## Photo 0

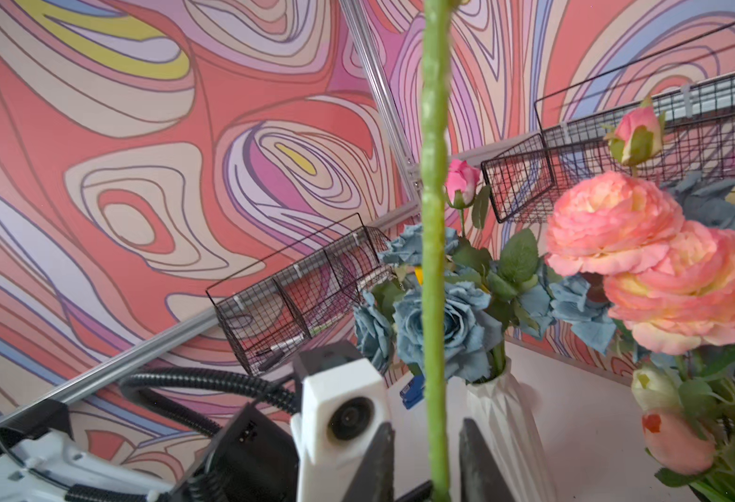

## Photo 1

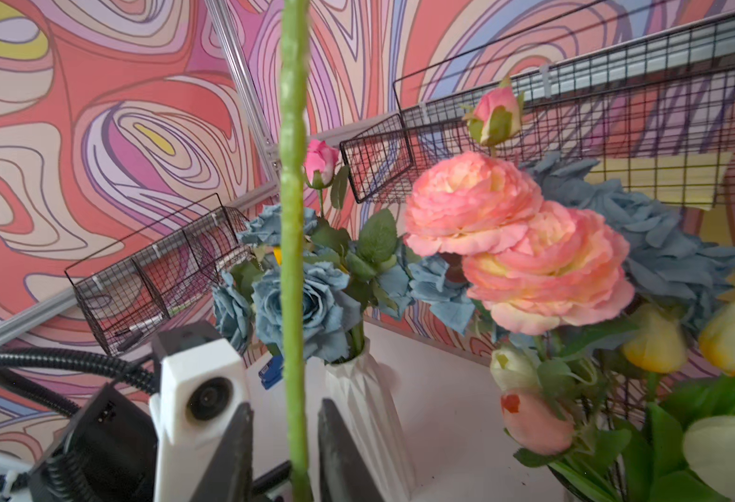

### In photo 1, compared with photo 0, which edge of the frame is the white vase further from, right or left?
Right

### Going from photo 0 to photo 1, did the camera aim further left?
No

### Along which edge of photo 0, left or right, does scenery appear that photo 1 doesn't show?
Left

